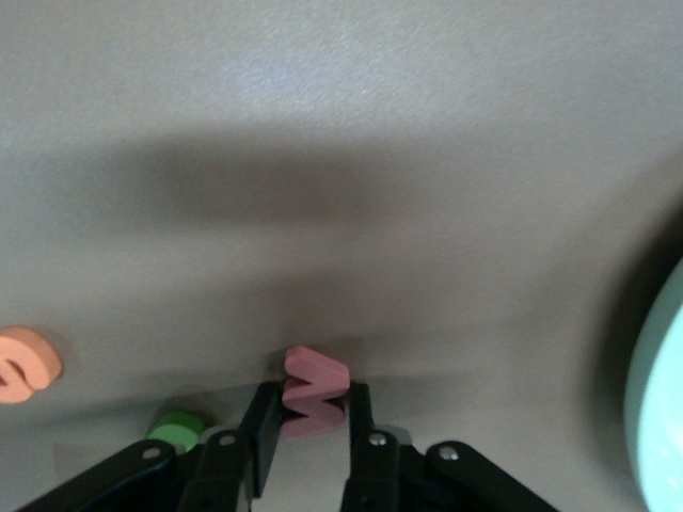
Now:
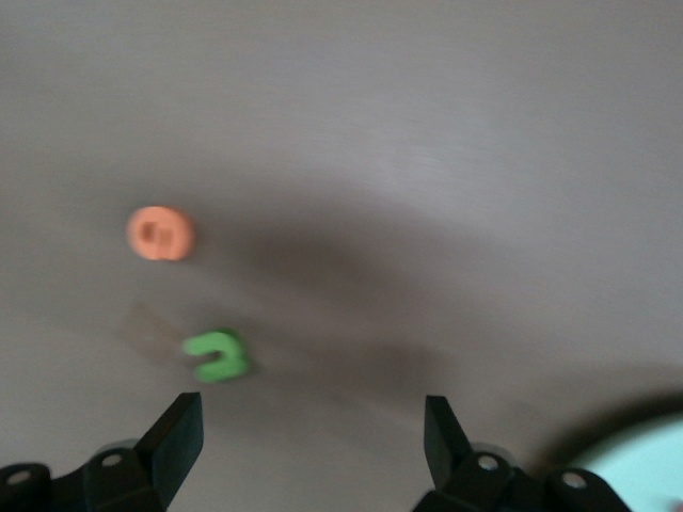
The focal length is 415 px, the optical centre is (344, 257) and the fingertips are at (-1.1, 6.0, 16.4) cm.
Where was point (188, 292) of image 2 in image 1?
[97, 405]
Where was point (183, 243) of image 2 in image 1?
[42, 361]
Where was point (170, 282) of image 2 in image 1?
[67, 408]
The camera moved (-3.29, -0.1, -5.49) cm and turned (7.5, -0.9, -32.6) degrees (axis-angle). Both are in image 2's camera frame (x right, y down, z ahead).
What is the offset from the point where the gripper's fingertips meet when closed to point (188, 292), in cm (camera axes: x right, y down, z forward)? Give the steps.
Same point in image 1: (97, 405)
Lens distortion: small
With the camera's turn undone = (97, 405) rotated by (-7.5, 0.9, 32.6) degrees = (41, 302)
Shift in x = 41 - 188 = -147 px
Pixels from centre = 41 - 344 = -303 px
Depth = (focal length * move right - pixels from centre * move ahead) / shift = (415 * (-3.29) - (-303) * (-5.49)) / (-147) = (-1365.35 - 1663.47) / (-147) = -3028.82 / (-147) = 20.6 cm
Right of the camera = (x - centre x) * depth / focal length = (188 - 344) * 20.6 / 415 = -7.7 cm
Down from the camera = (y - centre y) * depth / focal length = (292 - 257) * 20.6 / 415 = 1.7 cm
Offset = (right, down, depth) - fingertips = (-7.7, 1.7, 20.6) - (-1.1, 6.0, 16.4) = (-6.6, -4.3, 4.2) cm
Between the fingers? no
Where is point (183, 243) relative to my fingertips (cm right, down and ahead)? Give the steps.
Same point in image 1: (42, 361)
Lens distortion: small
With the camera's turn undone = (42, 361) rotated by (-7.5, 0.9, 32.6) degrees = (24, 235)
Shift in x = 24 - 183 = -159 px
Pixels from centre = 24 - 344 = -320 px
Depth = (focal length * move right - pixels from centre * move ahead) / shift = (415 * (-3.29) - (-320) * (-5.49)) / (-159) = (-1365.35 - 1756.8) / (-159) = -3122.15 / (-159) = 19.6 cm
Right of the camera = (x - centre x) * depth / focal length = (183 - 344) * 19.6 / 415 = -7.6 cm
Down from the camera = (y - centre y) * depth / focal length = (243 - 257) * 19.6 / 415 = -0.7 cm
Offset = (right, down, depth) - fingertips = (-7.6, -0.7, 19.6) - (-1.1, 6.0, 16.4) = (-6.5, -6.7, 3.2) cm
Between the fingers? no
